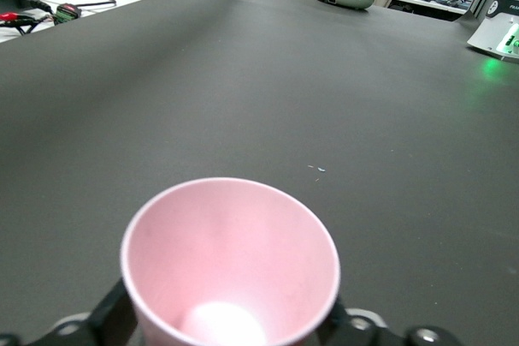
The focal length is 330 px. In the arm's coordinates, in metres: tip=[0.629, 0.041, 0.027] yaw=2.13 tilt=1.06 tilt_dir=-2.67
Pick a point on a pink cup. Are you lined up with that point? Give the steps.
Pink cup: at (231, 266)
Spot straight below the gripper: (223, 318)
Gap right in the image: about 0.000 m
Gap up in the image: about 0.011 m
Image right, in the arm's axes = (cos(yaw), sin(yaw)) = (cos(2.13), sin(2.13)) = (-0.531, 0.848)
Image up, in the arm's axes = (-sin(yaw), cos(yaw)) = (-0.848, -0.531)
Move = gap right * image right + gap up * image up = 0.000 * (-0.531, 0.848) + 0.011 * (-0.848, -0.531) = (-0.009, -0.006) m
Target = tip + move = (0.629, 0.041) + (-0.009, -0.006) = (0.620, 0.035) m
Length of the move = sqrt((-0.009)^2 + (-0.006)^2) = 0.011 m
Lined up (within 0.02 m)? 0.011 < 0.02, so yes
